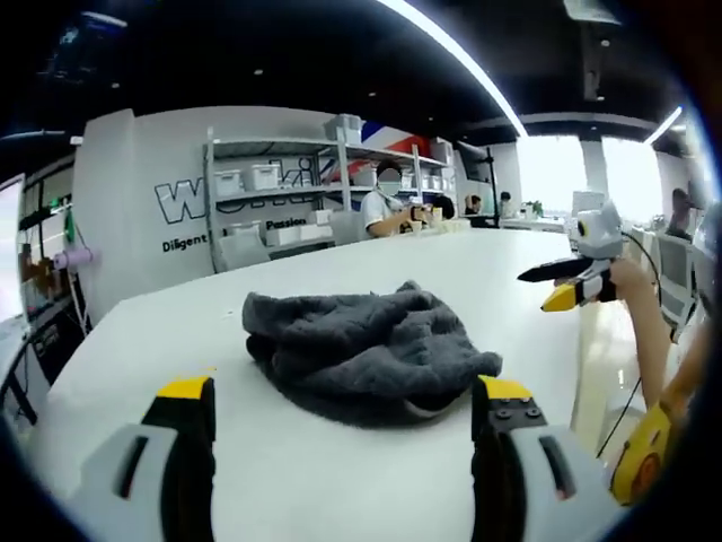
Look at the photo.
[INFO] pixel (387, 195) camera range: 1.83 m
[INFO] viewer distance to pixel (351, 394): 0.21 m
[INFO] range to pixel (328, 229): 2.63 m
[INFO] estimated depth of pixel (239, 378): 0.28 m
